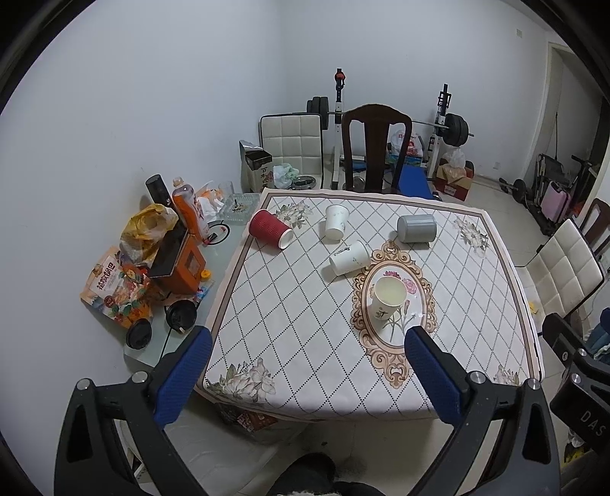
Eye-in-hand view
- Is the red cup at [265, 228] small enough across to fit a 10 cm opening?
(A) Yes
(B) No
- A
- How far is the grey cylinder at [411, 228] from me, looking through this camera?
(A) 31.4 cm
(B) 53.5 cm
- B
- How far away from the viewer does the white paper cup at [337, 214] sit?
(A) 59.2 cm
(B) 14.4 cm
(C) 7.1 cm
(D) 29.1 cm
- A
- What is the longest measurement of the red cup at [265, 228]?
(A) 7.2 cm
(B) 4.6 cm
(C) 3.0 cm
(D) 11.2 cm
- D
